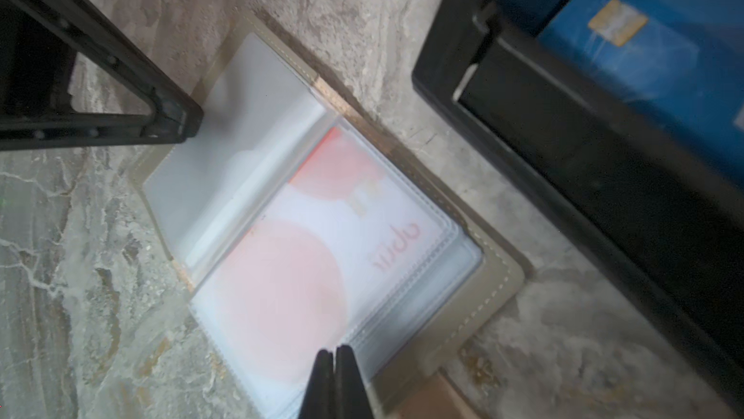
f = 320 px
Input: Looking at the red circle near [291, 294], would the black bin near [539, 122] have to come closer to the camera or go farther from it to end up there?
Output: farther
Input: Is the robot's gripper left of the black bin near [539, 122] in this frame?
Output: yes
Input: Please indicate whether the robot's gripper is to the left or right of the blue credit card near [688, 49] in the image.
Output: left
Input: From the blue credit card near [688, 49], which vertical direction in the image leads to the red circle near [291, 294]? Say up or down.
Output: down
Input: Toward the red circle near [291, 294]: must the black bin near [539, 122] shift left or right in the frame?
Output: left
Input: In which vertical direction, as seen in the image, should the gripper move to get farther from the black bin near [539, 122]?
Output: down
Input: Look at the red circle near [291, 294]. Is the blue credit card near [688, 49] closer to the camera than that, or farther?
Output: closer
